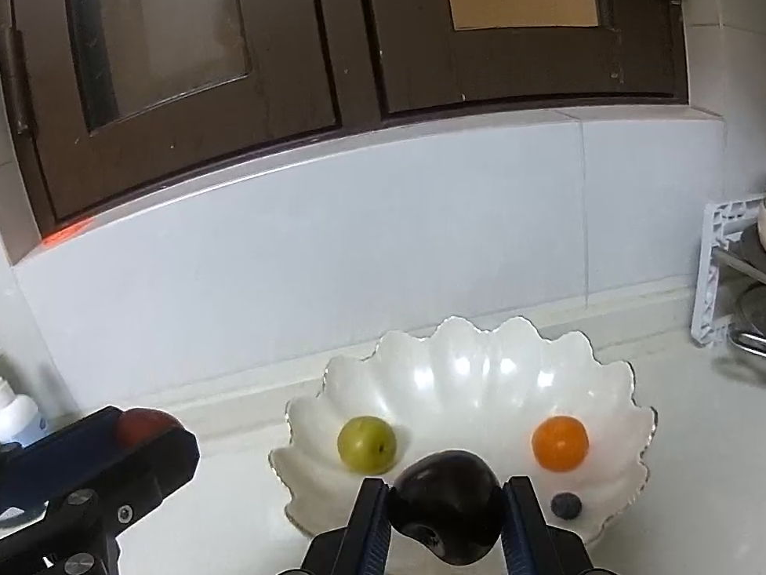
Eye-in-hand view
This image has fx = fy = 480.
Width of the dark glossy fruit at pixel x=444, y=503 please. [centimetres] About 2.8 centimetres.
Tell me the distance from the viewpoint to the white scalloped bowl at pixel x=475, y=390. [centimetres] About 45.4 centimetres.
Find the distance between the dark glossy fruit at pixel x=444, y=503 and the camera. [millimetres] About 112 millimetres.
